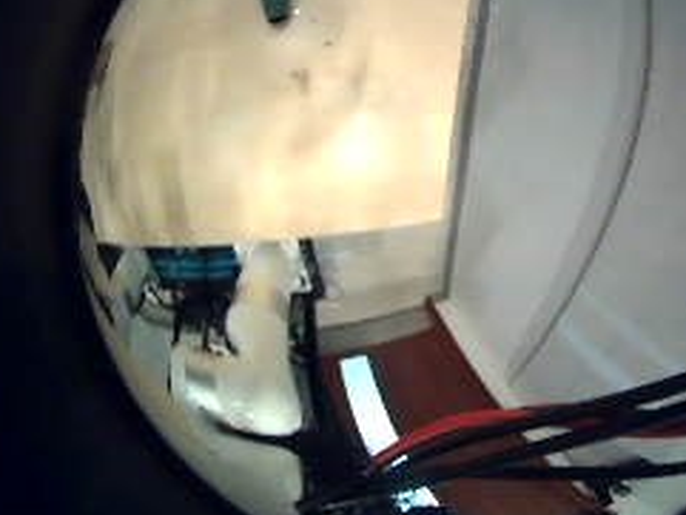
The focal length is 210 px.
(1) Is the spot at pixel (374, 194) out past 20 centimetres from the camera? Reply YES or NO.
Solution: YES
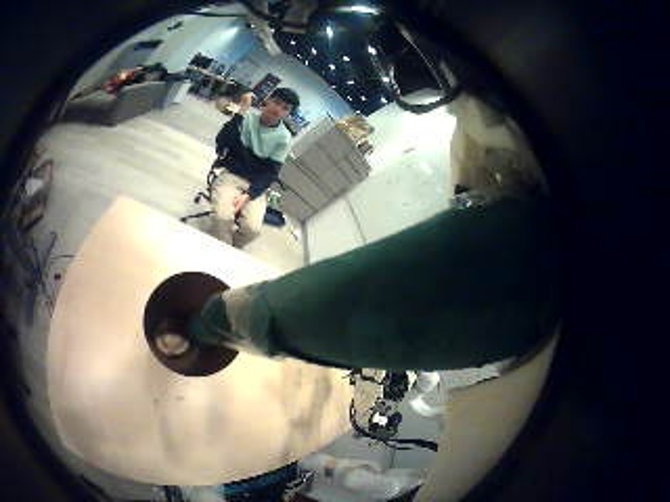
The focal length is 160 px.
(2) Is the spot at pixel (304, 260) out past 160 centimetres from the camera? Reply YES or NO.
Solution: YES
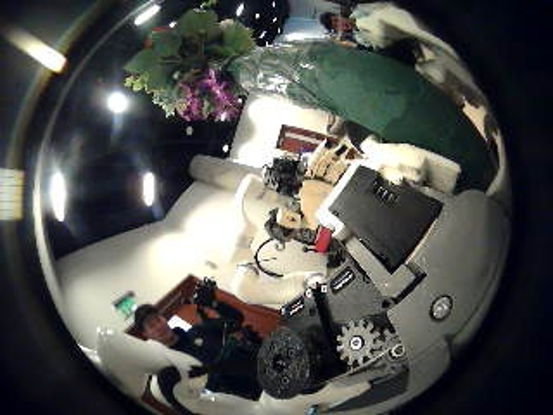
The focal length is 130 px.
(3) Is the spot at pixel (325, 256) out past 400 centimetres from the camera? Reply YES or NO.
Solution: NO
